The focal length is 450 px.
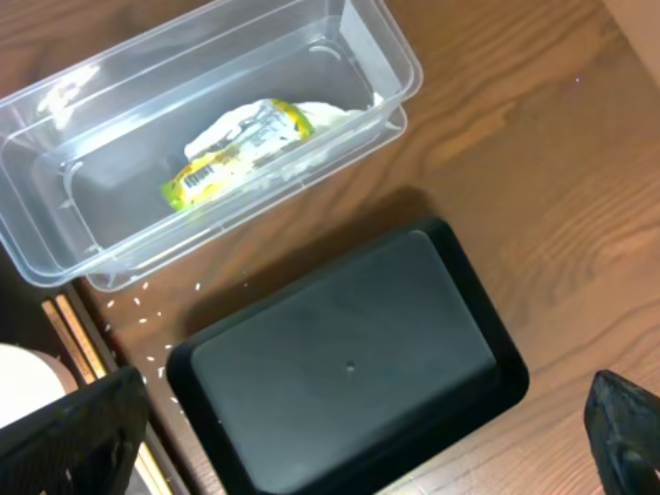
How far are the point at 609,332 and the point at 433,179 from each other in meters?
0.235

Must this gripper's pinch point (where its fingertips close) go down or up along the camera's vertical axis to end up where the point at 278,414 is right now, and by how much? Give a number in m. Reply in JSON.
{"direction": "down", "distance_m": 0.115}

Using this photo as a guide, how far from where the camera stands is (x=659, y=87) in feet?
1.496

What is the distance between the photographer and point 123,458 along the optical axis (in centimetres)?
9.1

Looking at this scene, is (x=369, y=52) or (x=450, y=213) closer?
(x=369, y=52)

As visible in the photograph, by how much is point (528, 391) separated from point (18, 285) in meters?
0.475

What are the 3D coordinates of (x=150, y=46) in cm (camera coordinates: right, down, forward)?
(-13.4, -15.2, 34.4)

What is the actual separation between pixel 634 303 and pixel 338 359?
1.004 feet

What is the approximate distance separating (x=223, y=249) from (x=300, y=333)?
0.104 m

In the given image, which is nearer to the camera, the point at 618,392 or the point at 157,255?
the point at 618,392

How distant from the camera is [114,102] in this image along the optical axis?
0.381 meters

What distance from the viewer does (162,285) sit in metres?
0.411

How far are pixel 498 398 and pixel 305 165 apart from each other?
279 mm

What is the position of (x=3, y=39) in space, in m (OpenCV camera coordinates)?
(-0.299, -0.192, 0.429)

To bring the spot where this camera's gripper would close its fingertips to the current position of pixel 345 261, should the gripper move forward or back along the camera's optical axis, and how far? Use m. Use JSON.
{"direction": "forward", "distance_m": 0.323}

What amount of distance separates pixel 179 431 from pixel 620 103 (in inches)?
21.46

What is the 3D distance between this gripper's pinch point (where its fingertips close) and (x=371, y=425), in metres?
0.337

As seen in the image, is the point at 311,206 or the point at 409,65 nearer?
the point at 409,65

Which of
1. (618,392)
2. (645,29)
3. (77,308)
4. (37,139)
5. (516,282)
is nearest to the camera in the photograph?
(618,392)

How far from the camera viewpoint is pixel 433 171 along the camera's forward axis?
0.435 m

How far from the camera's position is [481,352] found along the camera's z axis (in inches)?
16.35

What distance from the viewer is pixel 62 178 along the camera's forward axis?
41.0cm

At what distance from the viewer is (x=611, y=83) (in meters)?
0.454

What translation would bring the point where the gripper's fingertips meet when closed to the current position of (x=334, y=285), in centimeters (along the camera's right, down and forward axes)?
(-0.1, 0.1, 32.1)

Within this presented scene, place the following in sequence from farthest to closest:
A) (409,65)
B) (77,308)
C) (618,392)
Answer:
(77,308)
(409,65)
(618,392)

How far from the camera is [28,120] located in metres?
0.340

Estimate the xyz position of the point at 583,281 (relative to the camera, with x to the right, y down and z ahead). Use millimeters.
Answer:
(256, 34, 431)
